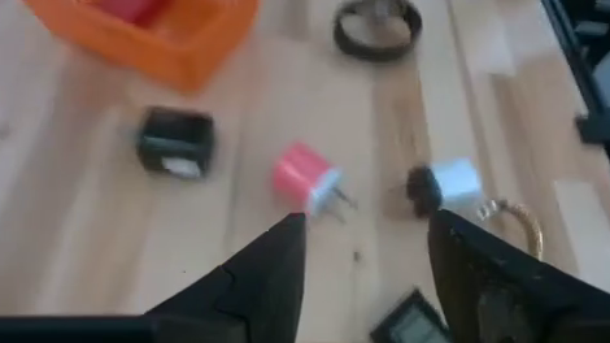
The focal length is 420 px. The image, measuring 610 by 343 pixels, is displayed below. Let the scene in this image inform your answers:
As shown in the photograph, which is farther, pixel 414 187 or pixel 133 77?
pixel 133 77

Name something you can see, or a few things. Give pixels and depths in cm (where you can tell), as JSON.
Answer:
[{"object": "black band", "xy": [378, 25]}, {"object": "pink plug", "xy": [304, 177], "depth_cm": 24.1}, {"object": "black block", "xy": [175, 142], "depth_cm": 24.2}, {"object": "white plug", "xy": [448, 185], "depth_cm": 24.6}]

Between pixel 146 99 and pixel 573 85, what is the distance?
34.0cm

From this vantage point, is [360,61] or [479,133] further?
[360,61]

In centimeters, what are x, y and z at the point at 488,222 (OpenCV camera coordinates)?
(11.9, 3.3, 26.5)

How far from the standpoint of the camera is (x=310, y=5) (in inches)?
14.16

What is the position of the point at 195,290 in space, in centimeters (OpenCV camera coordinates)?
(-1.7, 1.8, 6.7)

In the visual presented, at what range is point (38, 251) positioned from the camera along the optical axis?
23.7 cm

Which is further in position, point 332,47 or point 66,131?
point 332,47

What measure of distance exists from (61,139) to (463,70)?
29.7 centimetres

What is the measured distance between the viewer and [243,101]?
300 mm

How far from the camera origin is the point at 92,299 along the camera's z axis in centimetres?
22.6

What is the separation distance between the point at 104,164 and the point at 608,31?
0.64m

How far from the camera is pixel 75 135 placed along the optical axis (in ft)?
0.90

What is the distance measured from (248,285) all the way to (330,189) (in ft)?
0.57

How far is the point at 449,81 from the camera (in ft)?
1.08

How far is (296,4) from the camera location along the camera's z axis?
0.36 m

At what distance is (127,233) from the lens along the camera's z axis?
0.24m
